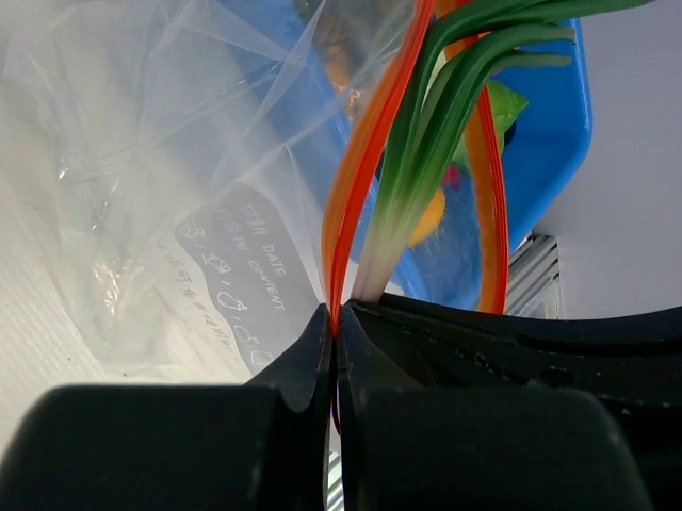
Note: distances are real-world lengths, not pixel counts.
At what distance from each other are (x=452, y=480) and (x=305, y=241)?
1.065ft

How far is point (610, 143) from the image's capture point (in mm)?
562

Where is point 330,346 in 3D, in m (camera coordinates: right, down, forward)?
(-0.003, 0.022, 0.104)

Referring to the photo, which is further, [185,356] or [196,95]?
[185,356]

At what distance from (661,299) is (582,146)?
347mm

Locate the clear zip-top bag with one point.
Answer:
[160, 160]

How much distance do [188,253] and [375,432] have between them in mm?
314

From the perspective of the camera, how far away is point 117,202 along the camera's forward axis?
0.946ft

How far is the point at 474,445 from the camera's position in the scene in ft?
0.099

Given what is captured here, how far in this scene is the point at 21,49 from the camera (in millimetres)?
244

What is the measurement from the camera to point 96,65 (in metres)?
0.266

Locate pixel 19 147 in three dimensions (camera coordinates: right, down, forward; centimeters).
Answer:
(-19.7, -6.9, 25.1)

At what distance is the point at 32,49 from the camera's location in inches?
9.70

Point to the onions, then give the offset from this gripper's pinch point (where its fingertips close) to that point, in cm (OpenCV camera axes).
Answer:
[437, 117], offset (3.2, -6.5, -1.6)

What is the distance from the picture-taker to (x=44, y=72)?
0.252 metres

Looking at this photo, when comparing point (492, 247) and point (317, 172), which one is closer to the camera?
point (492, 247)

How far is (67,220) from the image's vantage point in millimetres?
273

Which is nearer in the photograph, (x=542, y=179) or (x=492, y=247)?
(x=492, y=247)
